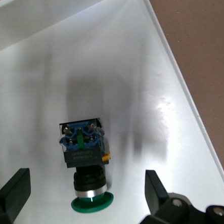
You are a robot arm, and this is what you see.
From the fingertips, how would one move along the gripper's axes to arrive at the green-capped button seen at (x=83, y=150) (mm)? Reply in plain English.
Travel 5 mm left, 19 mm up and 5 mm forward.

